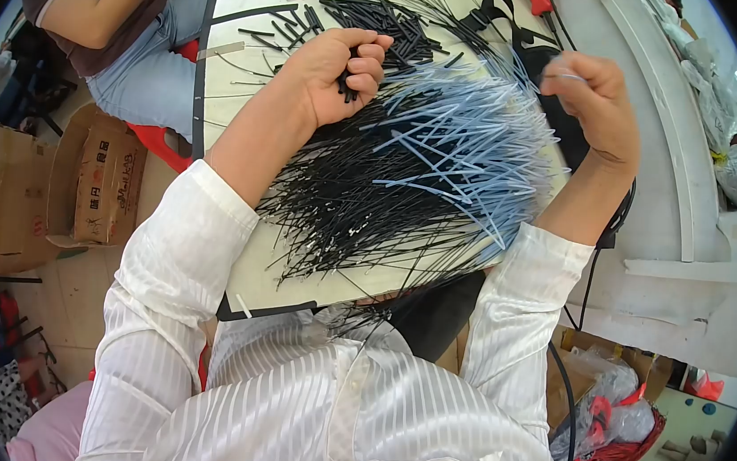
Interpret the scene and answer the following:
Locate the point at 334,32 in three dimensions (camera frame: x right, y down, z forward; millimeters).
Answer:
(-25, -155, 171)

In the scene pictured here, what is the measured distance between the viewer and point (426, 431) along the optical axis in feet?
0.561

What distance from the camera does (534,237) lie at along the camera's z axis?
0.241 metres

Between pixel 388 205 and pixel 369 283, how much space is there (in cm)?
7.4

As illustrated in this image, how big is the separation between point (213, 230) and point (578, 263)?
33.0cm

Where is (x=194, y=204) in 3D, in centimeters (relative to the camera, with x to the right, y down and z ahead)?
(-12.5, -1.9, 16.7)

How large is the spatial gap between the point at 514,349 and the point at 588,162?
0.639 feet

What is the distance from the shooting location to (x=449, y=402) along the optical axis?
191mm

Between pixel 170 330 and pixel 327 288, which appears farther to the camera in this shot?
pixel 327 288

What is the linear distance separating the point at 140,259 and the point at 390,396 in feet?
0.801

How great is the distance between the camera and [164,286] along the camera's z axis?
0.164 metres

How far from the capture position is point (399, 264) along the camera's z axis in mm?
255

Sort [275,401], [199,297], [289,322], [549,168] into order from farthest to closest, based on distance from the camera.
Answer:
[289,322]
[549,168]
[199,297]
[275,401]

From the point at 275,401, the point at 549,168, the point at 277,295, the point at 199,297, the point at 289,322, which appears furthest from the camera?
the point at 289,322

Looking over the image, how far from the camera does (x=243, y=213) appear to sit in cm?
19.5

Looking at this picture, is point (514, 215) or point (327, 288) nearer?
point (327, 288)

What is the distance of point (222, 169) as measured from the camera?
174 mm

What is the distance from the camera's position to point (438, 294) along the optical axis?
56.0 centimetres

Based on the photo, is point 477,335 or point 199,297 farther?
point 477,335

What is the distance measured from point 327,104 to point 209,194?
0.110 meters

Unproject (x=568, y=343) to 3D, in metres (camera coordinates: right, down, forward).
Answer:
(1.065, 0.592, 1.067)

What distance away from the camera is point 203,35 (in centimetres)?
22.4

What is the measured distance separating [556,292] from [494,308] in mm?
71
